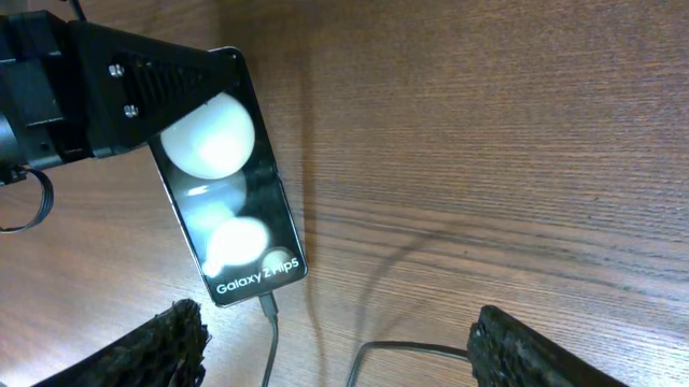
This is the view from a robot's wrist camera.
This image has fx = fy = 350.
Q: Would you say the surface at <554, 242> sits under 9 centimeters away from the camera?
A: No
Q: From this vantage point, how far off is the surface at <120, 87>, in centimetres? Just the number.
A: 17.8
Q: How much distance separates the camera from the surface at <143, 369>, in centimetres? Just the number.
A: 6.8
Q: So how far away from us is the surface at <108, 282> in this picture, in centimetres? Just the number.
A: 41.3
Q: I want to know how far the surface at <347, 61> is from the camera. (Unit: centimetres) Just the number.
A: 21.9
Q: how far away is the surface at <579, 311> from the camera in this shot
(Unit: centimetres) Just the number.
A: 18.5
Q: Find the depth of the surface at <165, 249>. (Unit: centimetres) Just the number.
A: 34.6
